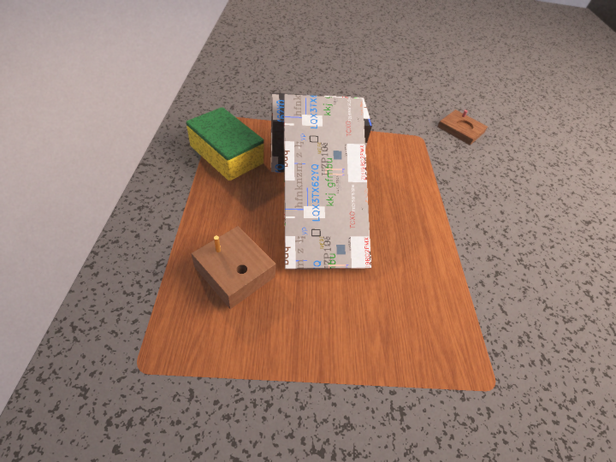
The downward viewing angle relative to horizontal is 51°.
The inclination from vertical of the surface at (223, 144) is 90°.
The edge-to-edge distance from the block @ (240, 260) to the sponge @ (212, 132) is 0.095 m.
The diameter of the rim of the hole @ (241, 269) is 0.011 m.
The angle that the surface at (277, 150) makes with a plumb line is 0°.
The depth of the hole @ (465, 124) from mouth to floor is 0.004 m.
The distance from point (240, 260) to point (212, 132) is 0.192 m.
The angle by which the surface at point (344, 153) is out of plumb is 63°.
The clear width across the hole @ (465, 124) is 0.027 m.
